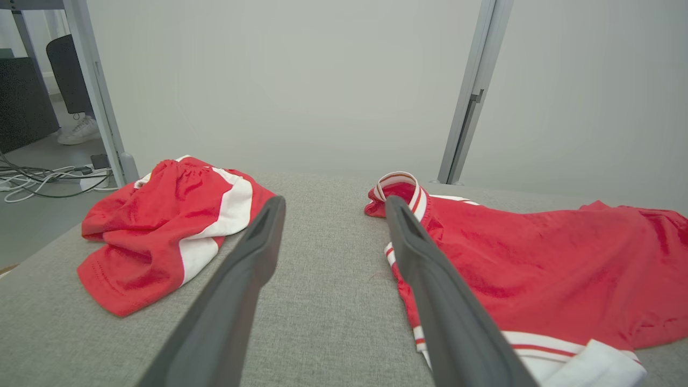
Between the spot at (621, 100) and the spot at (457, 208), the greater distance from the camera belongs to the spot at (621, 100).
Relative to the camera, the spot at (553, 220) sits at a depth of 28.5 cm.
Between the spot at (62, 368) and the spot at (464, 84), the distance is 79.1 cm.
